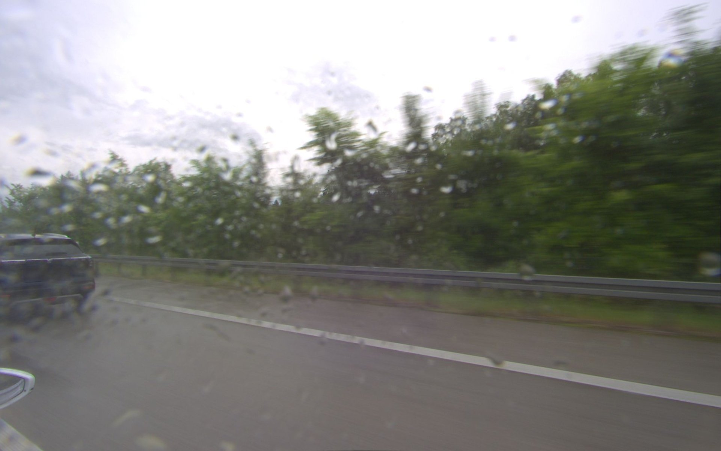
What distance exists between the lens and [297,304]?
827 cm

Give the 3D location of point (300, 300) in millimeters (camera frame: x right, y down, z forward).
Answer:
(-1468, 1596, 8947)

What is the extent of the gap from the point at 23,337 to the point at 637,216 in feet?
38.1

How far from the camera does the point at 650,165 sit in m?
8.16

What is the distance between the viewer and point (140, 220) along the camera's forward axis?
19508 mm

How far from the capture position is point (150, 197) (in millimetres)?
19785

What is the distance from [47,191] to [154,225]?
18505 mm

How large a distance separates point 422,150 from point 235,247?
9.43 meters

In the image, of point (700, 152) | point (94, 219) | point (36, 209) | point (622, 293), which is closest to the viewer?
point (622, 293)

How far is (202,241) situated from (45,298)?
12.0 metres

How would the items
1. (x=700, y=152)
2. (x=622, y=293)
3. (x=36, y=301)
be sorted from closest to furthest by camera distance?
1. (x=36, y=301)
2. (x=622, y=293)
3. (x=700, y=152)

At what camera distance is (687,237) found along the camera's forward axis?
776cm

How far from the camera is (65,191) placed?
24.9m

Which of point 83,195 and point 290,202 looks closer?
point 290,202

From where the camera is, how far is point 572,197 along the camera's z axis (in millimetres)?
9417

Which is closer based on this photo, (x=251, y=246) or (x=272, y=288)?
(x=272, y=288)

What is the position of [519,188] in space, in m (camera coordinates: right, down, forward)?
(4.37, -1.15, 10.14)

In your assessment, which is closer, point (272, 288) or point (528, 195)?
point (528, 195)

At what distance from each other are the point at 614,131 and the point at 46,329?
1136 cm

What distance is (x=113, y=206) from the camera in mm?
19843

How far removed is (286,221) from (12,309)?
898 centimetres

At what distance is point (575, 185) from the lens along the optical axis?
379 inches

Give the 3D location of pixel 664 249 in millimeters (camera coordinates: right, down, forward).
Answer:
(6655, 368, 8071)
